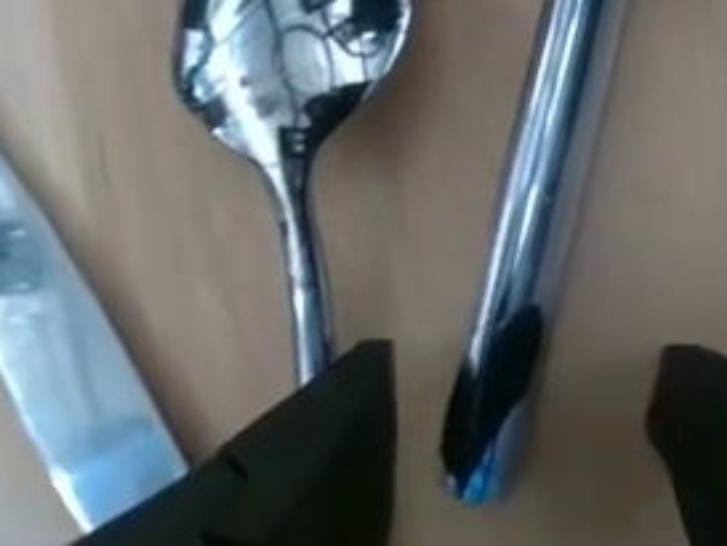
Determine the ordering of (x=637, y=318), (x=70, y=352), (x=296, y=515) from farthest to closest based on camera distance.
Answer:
(x=70, y=352)
(x=637, y=318)
(x=296, y=515)

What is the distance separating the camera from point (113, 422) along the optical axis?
0.411 ft

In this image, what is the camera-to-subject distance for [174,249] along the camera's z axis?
0.128 metres

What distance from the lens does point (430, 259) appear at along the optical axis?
11.5cm

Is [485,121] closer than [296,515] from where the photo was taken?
No

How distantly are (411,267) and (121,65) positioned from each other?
0.055m

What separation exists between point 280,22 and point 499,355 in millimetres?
51

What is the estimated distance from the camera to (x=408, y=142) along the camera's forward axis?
116 mm

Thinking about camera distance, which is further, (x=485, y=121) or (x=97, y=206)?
(x=97, y=206)

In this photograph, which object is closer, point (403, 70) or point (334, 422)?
point (334, 422)

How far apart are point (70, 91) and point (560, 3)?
0.075m

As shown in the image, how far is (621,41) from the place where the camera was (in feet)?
0.355

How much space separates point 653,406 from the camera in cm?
10.5

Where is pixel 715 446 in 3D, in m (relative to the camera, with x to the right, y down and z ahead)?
(0.037, 0.018, 0.089)

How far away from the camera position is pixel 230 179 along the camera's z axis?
0.414ft

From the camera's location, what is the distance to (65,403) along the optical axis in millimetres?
128

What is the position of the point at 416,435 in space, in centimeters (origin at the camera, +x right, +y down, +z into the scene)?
(0.7, 2.1, 11.4)

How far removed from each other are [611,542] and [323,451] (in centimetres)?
4.9

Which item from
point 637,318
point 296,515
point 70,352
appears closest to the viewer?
point 296,515

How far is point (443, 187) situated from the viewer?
11.5 cm

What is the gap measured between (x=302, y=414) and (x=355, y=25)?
0.051 m

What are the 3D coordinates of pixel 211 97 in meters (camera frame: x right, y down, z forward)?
(-0.019, -0.023, 0.115)
